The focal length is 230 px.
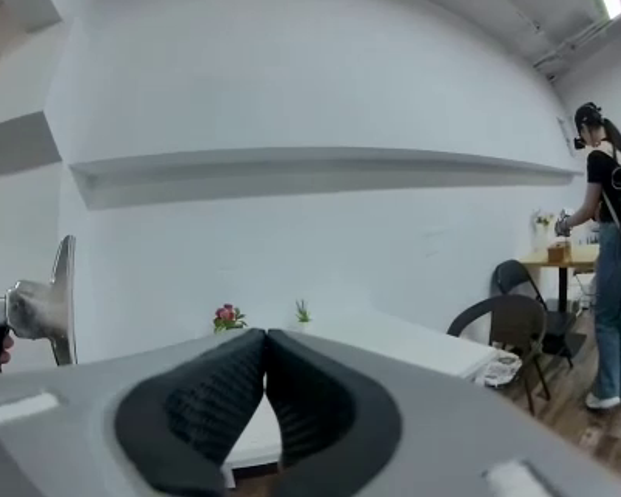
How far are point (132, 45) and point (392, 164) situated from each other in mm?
1440

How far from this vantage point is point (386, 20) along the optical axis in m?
1.12

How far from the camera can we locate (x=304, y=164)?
3.397ft

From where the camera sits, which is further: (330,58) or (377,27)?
(377,27)

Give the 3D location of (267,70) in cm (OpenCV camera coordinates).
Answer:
(-16.4, -76.9, 82.4)

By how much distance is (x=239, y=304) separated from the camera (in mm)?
925

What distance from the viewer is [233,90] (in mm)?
771

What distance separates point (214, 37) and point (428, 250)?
5.024 ft

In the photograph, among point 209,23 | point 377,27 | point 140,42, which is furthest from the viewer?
point 377,27

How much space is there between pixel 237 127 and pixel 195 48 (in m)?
0.47

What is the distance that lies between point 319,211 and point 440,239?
76.4 cm

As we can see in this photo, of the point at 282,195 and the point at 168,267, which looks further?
the point at 282,195

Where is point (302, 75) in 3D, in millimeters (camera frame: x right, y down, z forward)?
(-9, -772, 881)

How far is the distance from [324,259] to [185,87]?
945mm

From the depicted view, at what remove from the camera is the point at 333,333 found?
0.90 meters

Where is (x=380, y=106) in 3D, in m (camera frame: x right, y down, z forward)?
(0.363, -0.676, 1.012)

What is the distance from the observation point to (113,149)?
0.61 m

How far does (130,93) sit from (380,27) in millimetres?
1500

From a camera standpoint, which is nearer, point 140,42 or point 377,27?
point 140,42

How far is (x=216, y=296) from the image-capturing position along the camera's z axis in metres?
0.89

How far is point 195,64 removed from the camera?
2.354ft

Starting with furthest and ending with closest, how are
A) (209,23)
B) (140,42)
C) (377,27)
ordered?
(377,27) → (209,23) → (140,42)

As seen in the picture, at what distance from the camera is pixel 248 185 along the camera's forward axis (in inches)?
37.17
